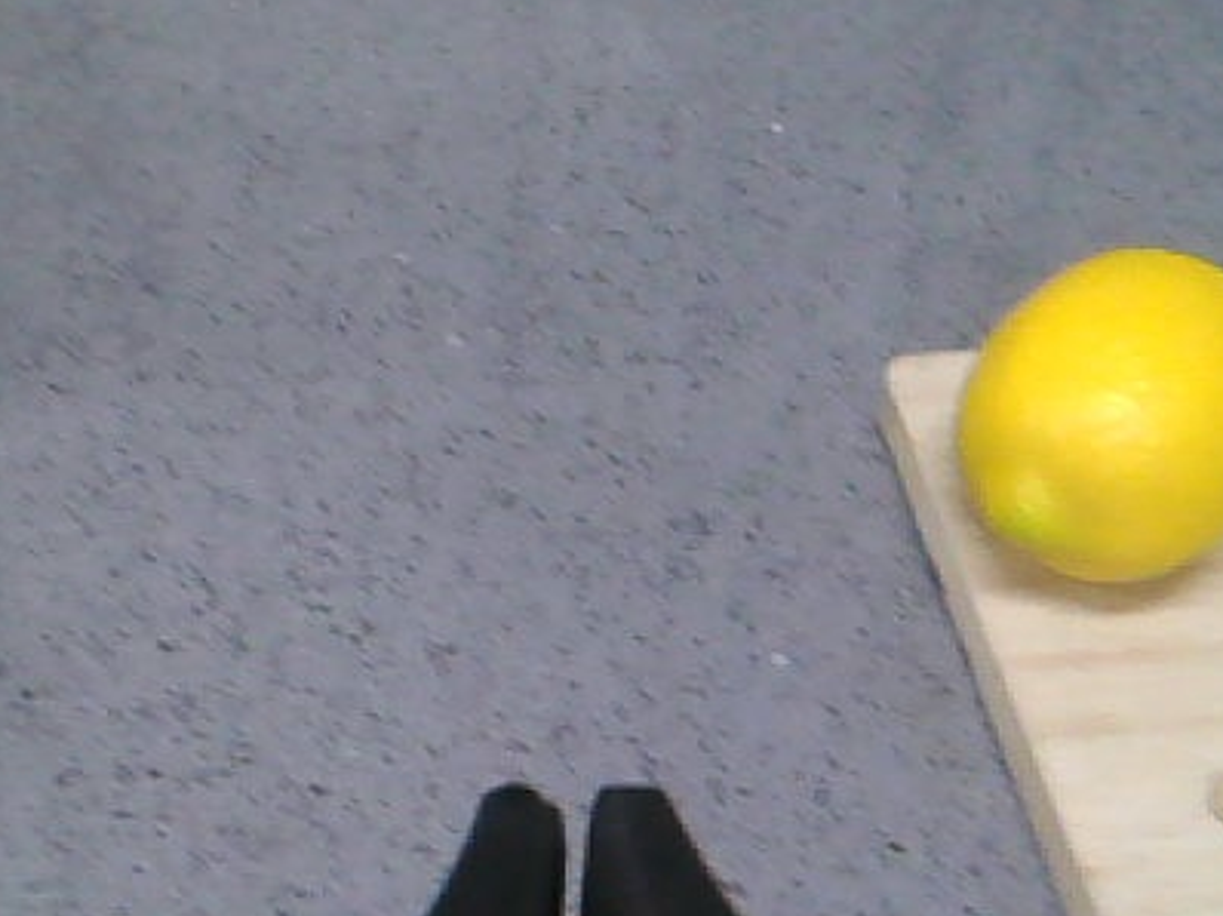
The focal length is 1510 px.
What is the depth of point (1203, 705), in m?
0.329
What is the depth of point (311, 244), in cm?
45.9
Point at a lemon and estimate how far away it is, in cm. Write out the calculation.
Pixel: (1123, 413)
Edge pixels: (1038, 560), (1213, 263)
Apparent size = sqrt((1213 - 1038)^2 + (560 - 263)^2) = 345 px
True size ≈ 7.8 cm
Distance = focal length * true size / apparent size = 1510 * 7.8 / 345 = 34.1 cm
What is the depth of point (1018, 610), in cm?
34.5
